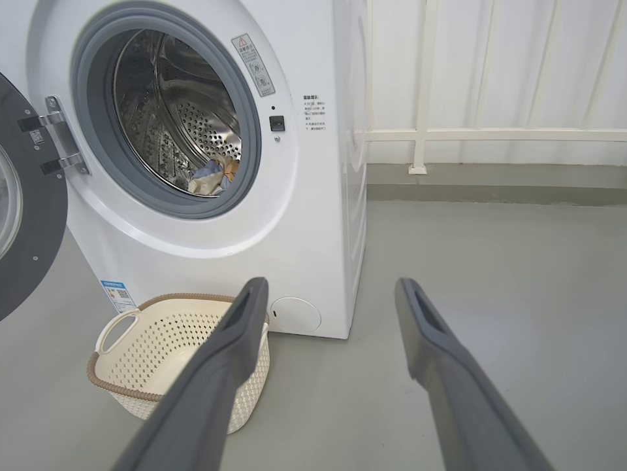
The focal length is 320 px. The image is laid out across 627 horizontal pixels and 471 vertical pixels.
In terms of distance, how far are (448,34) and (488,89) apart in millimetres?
228

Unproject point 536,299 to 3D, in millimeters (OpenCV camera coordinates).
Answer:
(504, 146, 707)

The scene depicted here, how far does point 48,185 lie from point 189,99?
366 millimetres

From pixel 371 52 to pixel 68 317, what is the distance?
3.910ft

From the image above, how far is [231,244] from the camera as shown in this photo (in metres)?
0.589

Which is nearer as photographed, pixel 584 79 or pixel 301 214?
pixel 301 214

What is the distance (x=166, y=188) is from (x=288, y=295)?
31.4 centimetres

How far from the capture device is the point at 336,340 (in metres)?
0.662

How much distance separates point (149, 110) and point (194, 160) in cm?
14.9

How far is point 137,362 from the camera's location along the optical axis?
1.975ft

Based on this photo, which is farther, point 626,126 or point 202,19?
point 626,126

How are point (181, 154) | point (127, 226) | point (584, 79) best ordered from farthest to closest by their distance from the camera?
point (584, 79)
point (181, 154)
point (127, 226)

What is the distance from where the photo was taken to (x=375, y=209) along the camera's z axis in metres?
1.158

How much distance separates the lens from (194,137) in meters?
0.812

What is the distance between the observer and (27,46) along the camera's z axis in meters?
0.456

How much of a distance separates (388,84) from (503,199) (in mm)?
586

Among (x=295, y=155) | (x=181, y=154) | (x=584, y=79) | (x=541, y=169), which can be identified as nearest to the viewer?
(x=295, y=155)

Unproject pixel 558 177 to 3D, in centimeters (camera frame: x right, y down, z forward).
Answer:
(88.8, -20.9, 112.5)

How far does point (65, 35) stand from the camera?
1.474 ft

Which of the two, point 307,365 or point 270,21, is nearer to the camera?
point 270,21

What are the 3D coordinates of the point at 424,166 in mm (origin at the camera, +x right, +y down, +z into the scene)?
(447, -277, 1284)

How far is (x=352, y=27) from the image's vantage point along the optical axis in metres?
0.455

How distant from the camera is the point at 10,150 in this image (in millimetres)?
460
